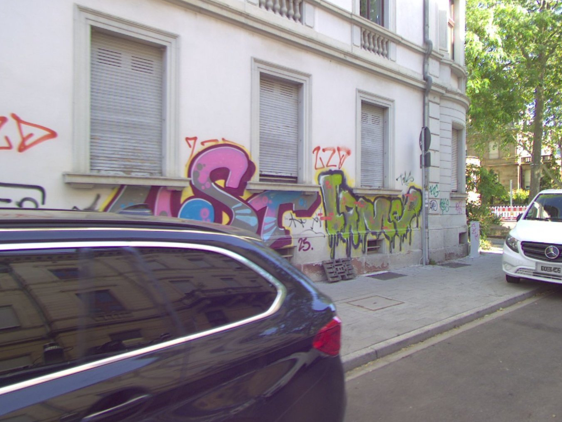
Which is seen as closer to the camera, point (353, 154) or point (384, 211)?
point (353, 154)

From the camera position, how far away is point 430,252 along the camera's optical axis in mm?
10429

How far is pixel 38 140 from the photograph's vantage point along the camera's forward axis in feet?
15.6

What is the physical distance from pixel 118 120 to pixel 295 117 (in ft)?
11.0

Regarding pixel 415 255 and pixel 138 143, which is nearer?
pixel 138 143

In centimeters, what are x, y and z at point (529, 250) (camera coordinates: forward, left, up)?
(754, -442, -67)

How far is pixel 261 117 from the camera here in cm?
719

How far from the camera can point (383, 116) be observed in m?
9.53

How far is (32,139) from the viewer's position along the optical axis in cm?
472

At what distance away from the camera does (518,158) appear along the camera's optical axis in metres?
53.3

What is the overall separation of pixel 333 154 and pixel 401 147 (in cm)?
243

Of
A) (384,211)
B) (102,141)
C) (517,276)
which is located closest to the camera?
(102,141)

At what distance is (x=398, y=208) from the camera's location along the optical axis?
9764 mm

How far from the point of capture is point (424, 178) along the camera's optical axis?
32.5 feet

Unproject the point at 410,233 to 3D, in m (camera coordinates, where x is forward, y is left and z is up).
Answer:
(10.05, -3.10, -0.52)

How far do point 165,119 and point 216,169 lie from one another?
1061 millimetres

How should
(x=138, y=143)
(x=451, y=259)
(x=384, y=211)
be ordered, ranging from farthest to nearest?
(x=451, y=259), (x=384, y=211), (x=138, y=143)

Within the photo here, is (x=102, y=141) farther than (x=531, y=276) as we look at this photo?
No

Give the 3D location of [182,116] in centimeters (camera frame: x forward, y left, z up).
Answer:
(599, 144, 133)

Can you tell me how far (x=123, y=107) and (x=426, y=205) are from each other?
7.48m

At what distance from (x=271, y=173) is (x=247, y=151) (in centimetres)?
74

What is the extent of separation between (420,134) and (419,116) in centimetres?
44

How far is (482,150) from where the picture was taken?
4548cm
